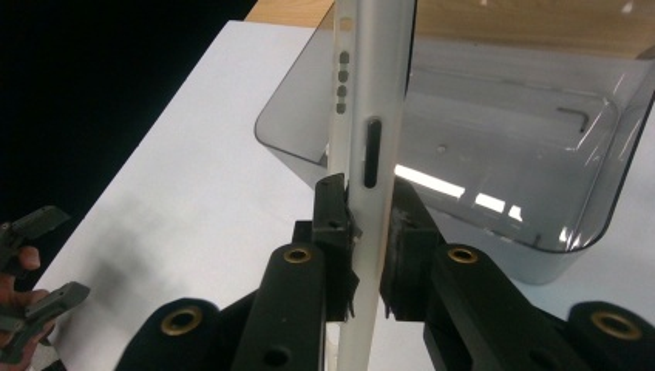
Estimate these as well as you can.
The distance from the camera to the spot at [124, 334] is 361 mm.
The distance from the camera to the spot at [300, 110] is 302 mm.
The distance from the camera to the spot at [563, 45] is 303 mm.
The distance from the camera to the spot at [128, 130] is 659 mm.
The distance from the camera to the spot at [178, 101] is 511 mm.
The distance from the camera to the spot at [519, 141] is 277 mm.
